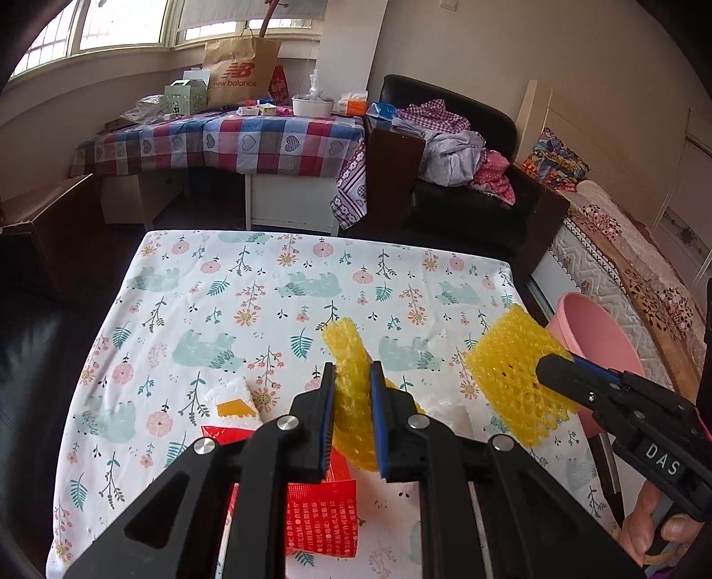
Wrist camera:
measured distance the point at column 315, row 140 to the point at column 141, row 391 (centimeters) = 85.9
measured distance the point at column 525, row 256 to the point at column 337, row 530 (centimeters) = 128.1
measured distance the point at column 270, row 445 to the point at column 237, row 385 (centimeters) = 13.2
